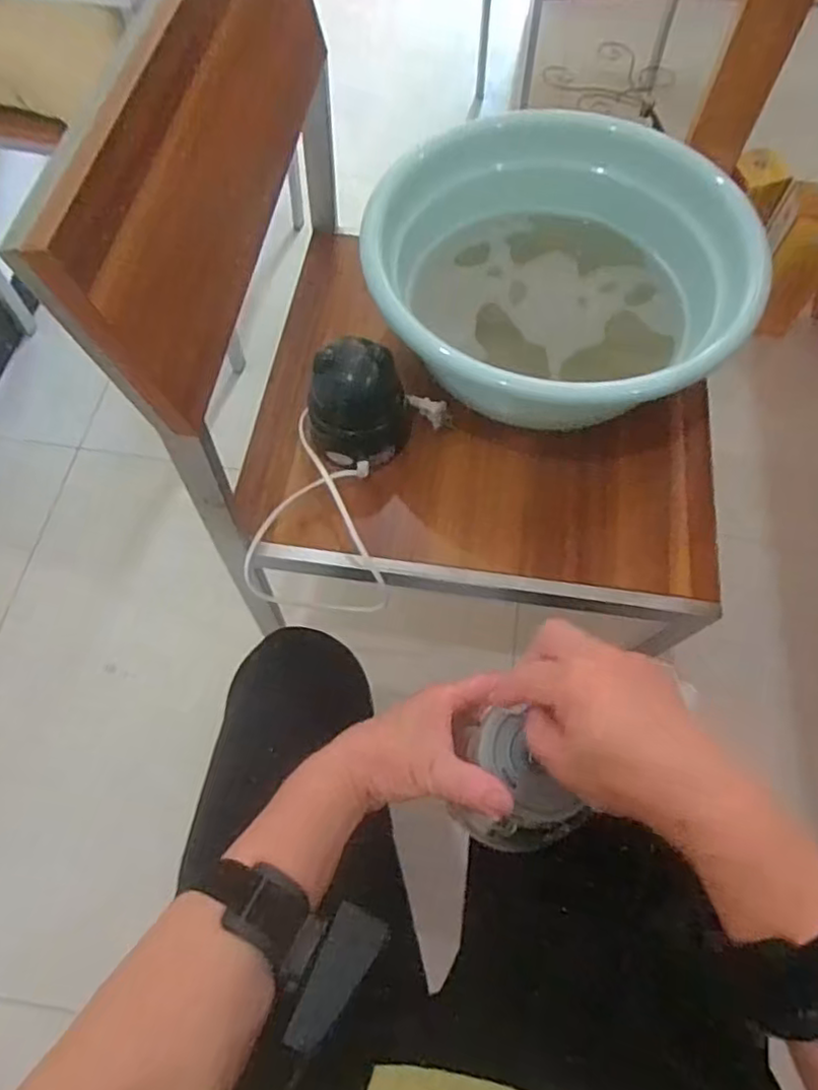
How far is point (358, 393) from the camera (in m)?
0.581
